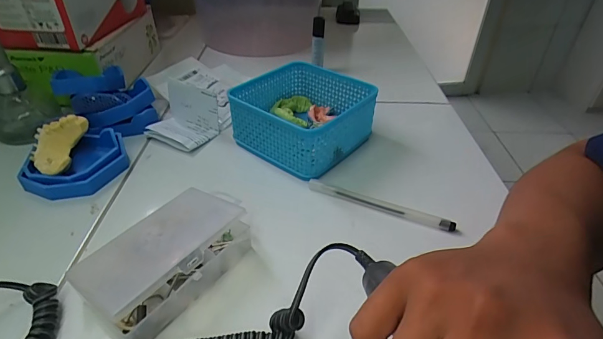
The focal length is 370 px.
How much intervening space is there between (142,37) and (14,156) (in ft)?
0.861

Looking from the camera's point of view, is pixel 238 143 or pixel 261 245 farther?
pixel 238 143

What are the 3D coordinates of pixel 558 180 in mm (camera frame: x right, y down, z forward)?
(196, 8, 279)

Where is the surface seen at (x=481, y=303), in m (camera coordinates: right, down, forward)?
(0.065, 0.048, 0.132)

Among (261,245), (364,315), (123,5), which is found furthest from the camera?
(123,5)

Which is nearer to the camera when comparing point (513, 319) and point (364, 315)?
point (513, 319)

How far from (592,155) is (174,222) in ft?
1.131

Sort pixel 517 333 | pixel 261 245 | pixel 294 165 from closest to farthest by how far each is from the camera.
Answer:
pixel 517 333 → pixel 261 245 → pixel 294 165

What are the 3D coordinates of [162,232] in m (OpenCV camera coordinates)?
(-0.104, 0.047, 0.274)

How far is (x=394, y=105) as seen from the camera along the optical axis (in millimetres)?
507

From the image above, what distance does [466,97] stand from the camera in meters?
2.085

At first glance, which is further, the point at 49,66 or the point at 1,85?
the point at 49,66

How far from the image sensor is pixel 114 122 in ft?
1.400

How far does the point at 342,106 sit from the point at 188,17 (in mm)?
496

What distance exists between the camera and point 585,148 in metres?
0.314

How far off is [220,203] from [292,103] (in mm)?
204

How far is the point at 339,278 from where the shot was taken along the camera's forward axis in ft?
0.955

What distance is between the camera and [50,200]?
35.8 centimetres

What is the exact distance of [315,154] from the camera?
36.7cm

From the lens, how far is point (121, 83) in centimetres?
45.8

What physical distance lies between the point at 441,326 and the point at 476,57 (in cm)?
231.6

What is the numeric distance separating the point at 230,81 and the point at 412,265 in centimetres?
45.9

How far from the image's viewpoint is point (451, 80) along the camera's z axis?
202.0 centimetres
